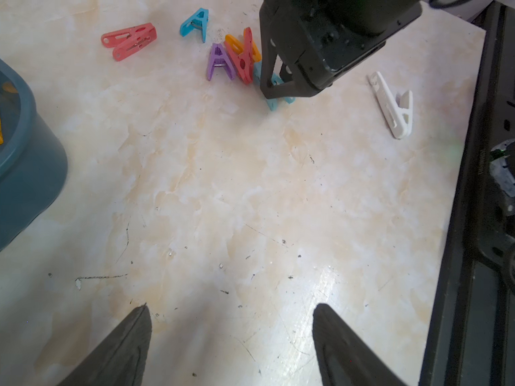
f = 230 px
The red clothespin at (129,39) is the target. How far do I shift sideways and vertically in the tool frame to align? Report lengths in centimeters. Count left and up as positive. +10.2, +11.7
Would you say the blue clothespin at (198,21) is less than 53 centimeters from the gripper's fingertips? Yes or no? Yes
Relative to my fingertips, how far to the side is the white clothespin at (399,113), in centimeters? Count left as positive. -17.8
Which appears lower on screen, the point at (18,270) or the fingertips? The fingertips
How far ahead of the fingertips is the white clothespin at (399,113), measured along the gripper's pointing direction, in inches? 7.1
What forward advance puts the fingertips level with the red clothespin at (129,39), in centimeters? 21.6
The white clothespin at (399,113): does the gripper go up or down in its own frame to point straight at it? up
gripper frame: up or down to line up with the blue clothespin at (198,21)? up
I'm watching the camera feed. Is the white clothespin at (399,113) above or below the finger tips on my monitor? Above
